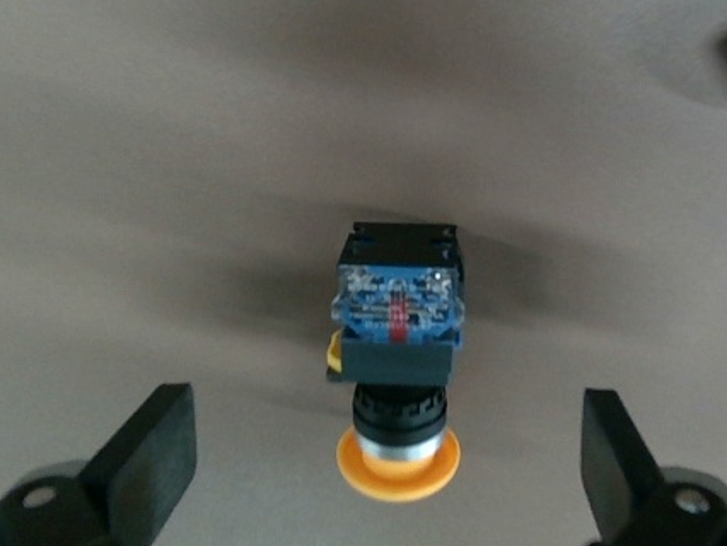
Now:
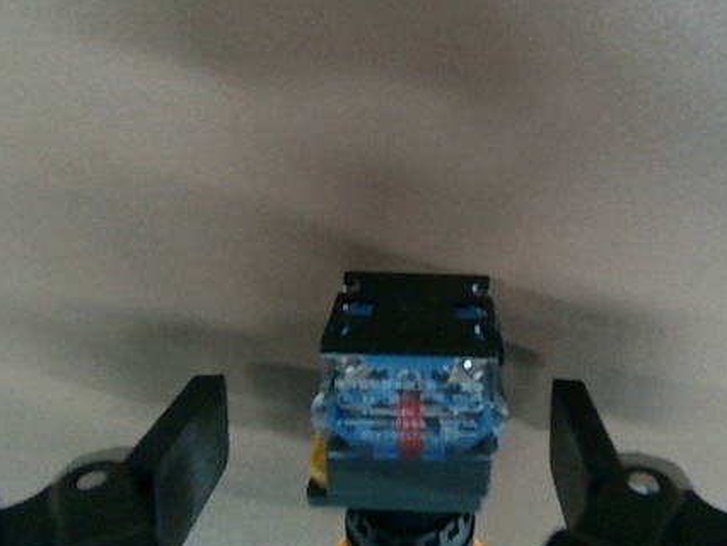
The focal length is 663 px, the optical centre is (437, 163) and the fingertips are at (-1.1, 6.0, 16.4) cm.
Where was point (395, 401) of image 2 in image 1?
[388, 300]
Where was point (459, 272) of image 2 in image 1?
[435, 222]
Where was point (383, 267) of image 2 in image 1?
[381, 217]
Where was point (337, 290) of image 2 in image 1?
[347, 231]
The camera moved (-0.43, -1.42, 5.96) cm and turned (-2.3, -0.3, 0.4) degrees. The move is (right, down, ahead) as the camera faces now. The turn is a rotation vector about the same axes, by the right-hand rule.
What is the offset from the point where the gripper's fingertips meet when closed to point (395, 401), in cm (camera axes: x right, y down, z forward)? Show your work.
In image 1: (388, 300)
Lens distortion: small
Corrected for the turn = (388, 300) rotated by (2.3, 0.3, -0.4) degrees = (393, 273)
Disparity in y = 273 − 401 = -128 px
Pixels from centre = 273 − 163 = 110 px
Depth = (focal length × move down − pixels from centre × move ahead) ÷ disparity = (663 × (-1.42) − 110 × 5.96) ÷ (-128) = (-941.46 − 655.6) ÷ (-128) = -1597.06 ÷ (-128) = 12.5 cm
Right of the camera = (x − centre x) × depth ÷ focal length = (395 − 437) × 12.5 ÷ 663 = -0.8 cm
Down from the camera = (y − centre y) × depth ÷ focal length = (401 − 163) × 12.5 ÷ 663 = 4.5 cm
Offset = (right, down, depth) − fingertips = (-0.8, 4.5, 12.5) − (-1.1, 6.0, 16.4) = (0.3, -1.5, -3.9) cm
Between the fingers? no
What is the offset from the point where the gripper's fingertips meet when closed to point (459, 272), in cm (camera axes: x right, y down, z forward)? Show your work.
In image 1: (435, 222)
Lens distortion: small
Corrected for the turn = (435, 222) rotated by (2.3, 0.3, -0.4) degrees = (439, 195)
Disparity in y = 195 − 272 = -77 px
Pixels from centre = 195 − 163 = 32 px
Depth = (focal length × move down − pixels from centre × move ahead) ÷ disparity = (663 × (-1.42) − 32 × 5.96) ÷ (-77) = (-941.46 − 190.72) ÷ (-77) = -1132.18 ÷ (-77) = 14.7 cm
Right of the camera = (x − centre x) × depth ÷ focal length = (459 − 437) × 14.7 ÷ 663 = 0.5 cm
Down from the camera = (y − centre y) × depth ÷ focal length = (272 − 163) × 14.7 ÷ 663 = 2.4 cm
Offset = (right, down, depth) − fingertips = (0.5, 2.4, 14.7) − (-1.1, 6.0, 16.4) = (1.6, -3.6, -1.7) cm
Between the fingers? no
